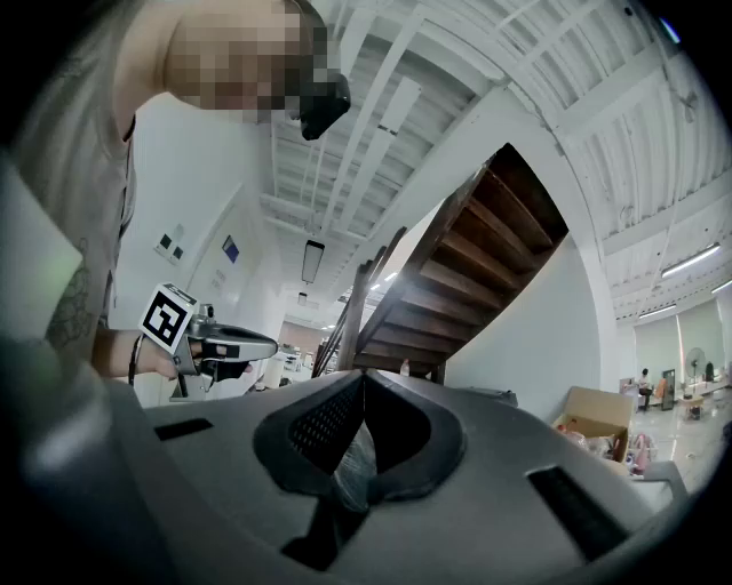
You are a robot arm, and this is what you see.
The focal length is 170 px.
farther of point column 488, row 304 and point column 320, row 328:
Point column 320, row 328
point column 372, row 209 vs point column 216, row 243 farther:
Point column 372, row 209
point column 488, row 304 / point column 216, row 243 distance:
2.3 m
